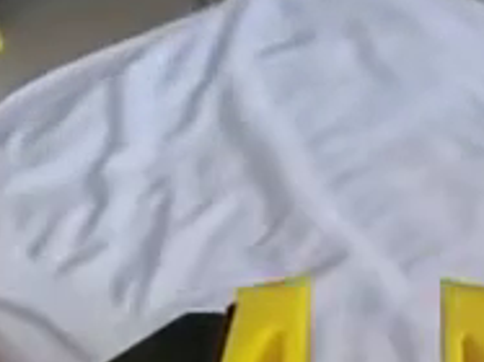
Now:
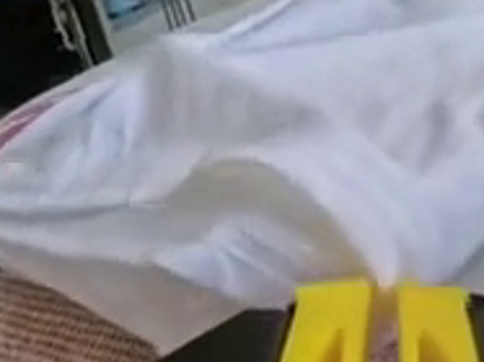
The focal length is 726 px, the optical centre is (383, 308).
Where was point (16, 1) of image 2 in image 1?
out of view
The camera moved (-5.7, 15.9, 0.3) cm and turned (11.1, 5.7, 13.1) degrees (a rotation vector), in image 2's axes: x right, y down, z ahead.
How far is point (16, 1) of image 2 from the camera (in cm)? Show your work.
In image 1: out of view, so can't triangulate
Depth by eye ≈ 209.3 cm
